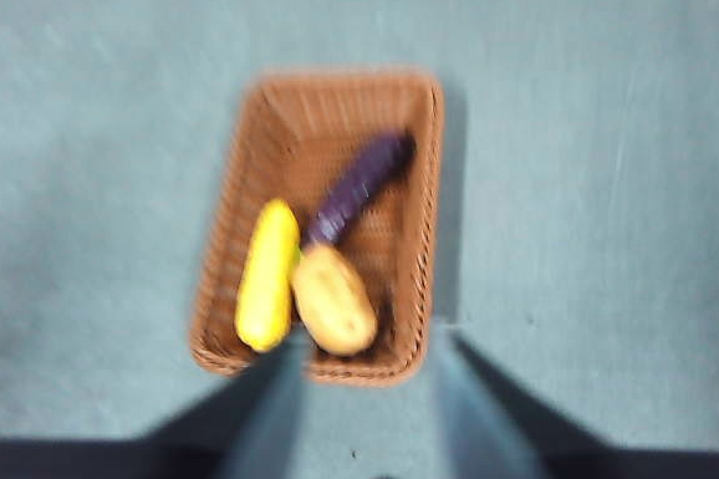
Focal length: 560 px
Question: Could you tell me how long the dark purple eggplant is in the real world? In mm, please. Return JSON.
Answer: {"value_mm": 137}

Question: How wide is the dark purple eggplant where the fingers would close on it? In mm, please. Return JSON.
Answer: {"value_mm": 33}

